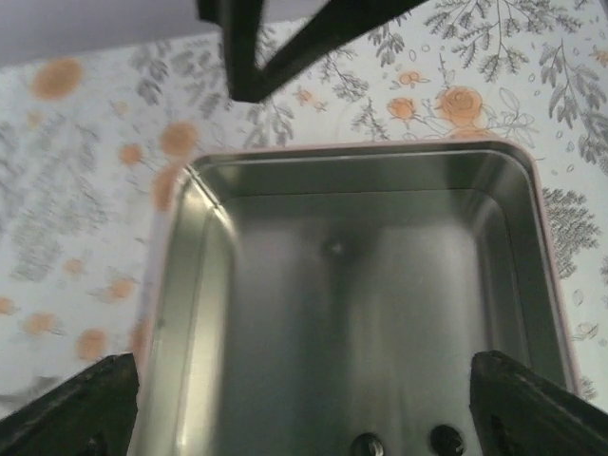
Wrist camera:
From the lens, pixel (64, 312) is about 26.1 cm away.
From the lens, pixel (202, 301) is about 24.9 cm away.
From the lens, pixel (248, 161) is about 22.7 cm away.
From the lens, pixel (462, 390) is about 8.6 cm away.
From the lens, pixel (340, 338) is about 22.8 cm away.
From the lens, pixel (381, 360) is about 22.1 cm away.
